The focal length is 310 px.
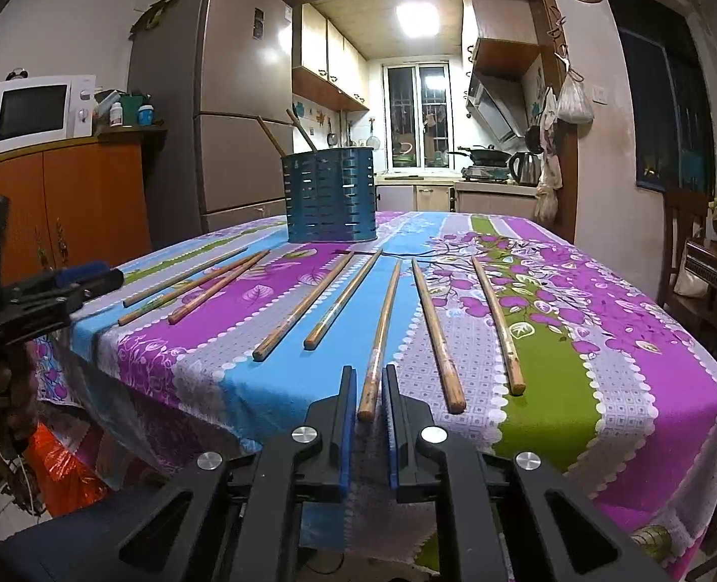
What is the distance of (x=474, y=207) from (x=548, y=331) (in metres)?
1.523

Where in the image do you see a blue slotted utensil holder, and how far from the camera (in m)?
(330, 198), 0.436 m

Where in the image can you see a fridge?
(227, 117)

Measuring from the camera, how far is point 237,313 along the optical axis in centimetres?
22.4

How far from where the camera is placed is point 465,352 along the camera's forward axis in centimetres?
15.5

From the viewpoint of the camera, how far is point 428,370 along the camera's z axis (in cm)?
14.3

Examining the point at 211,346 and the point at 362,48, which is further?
the point at 362,48

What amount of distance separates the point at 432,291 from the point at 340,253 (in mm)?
170

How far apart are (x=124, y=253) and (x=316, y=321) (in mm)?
1009

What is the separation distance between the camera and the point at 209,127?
33.24 inches

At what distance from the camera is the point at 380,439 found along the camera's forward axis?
11.3 cm

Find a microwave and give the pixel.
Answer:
(36, 112)

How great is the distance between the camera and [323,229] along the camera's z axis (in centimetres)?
45.7

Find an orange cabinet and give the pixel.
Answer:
[66,193]

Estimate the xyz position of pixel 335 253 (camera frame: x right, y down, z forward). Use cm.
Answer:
(-2.9, -4.7, 38.6)

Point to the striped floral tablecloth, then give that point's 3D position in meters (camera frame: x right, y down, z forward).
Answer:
[594, 404], at (0.103, 0.049, 0.099)

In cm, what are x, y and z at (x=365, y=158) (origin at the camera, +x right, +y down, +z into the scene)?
(1.0, -19.0, 41.7)

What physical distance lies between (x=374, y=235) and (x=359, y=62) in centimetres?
320.9

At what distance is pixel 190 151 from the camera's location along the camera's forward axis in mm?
860

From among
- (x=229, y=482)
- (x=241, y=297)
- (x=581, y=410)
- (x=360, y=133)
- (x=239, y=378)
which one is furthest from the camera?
(x=360, y=133)

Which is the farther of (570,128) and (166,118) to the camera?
(570,128)

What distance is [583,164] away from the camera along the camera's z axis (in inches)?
40.73
